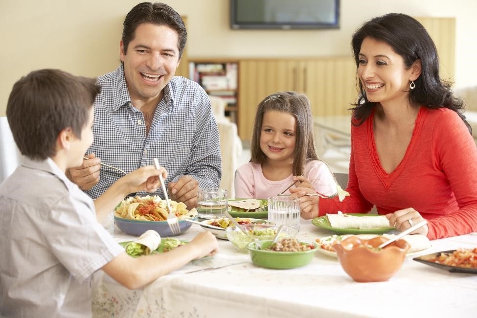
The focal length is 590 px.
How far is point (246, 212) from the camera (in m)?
1.953
